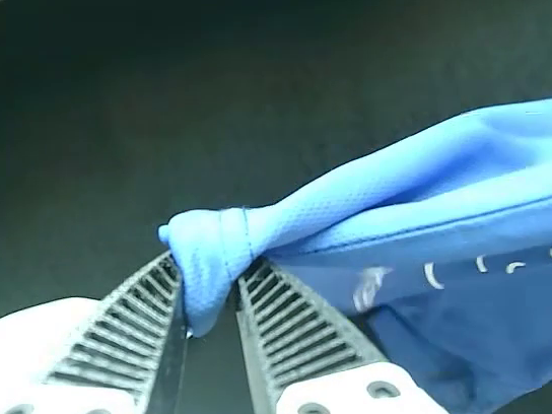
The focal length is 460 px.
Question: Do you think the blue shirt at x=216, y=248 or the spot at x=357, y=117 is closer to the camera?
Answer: The blue shirt at x=216, y=248

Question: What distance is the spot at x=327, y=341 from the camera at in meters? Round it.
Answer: Approx. 0.09 m

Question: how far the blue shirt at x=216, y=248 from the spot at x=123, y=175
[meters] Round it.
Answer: Approx. 0.31 m

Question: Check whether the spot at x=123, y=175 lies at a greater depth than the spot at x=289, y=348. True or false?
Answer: True

